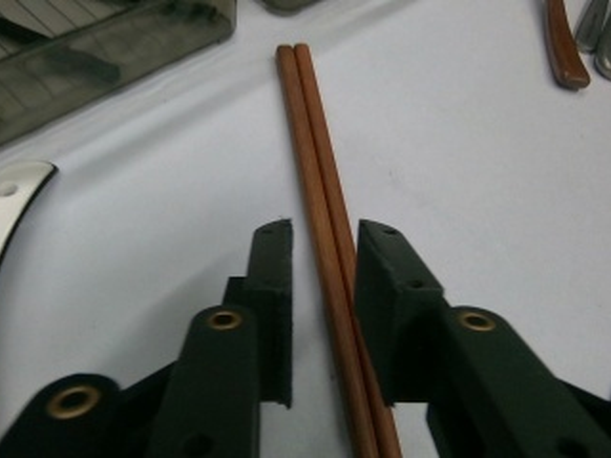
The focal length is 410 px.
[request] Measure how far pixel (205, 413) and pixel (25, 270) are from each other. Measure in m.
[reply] roughly 0.103m
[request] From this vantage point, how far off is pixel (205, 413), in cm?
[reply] roughly 5.2cm
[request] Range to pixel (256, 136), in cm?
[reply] roughly 16.6cm
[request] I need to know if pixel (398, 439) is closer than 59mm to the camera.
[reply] nope
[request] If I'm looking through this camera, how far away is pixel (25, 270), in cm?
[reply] roughly 12.3cm
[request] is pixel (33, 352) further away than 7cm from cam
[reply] yep
